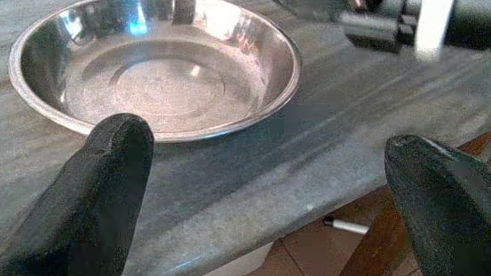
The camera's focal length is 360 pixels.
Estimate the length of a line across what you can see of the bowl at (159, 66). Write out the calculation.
Physical size ≈ 14.7 cm
Edges: (10, 54), (298, 78)
Size in the image = √((298 − 10)² + (78 − 54)²) = 289 px
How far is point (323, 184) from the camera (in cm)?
17.6
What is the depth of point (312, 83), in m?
0.239
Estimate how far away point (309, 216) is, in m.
0.165
